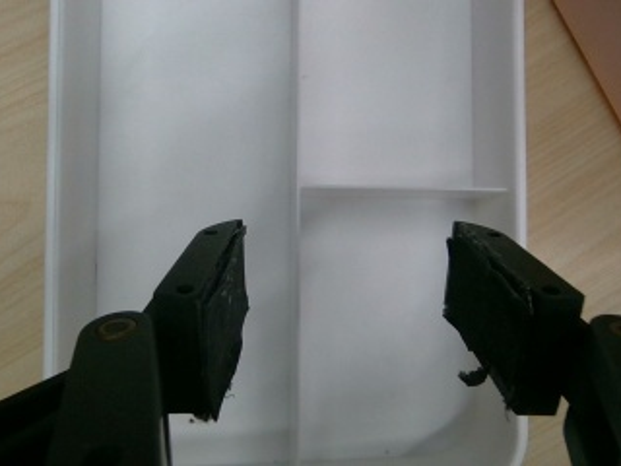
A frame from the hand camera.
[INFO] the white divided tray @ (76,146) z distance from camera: 16 cm.
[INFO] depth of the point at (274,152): 17 cm.
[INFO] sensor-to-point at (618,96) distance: 17 cm.
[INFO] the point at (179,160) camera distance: 16 cm.
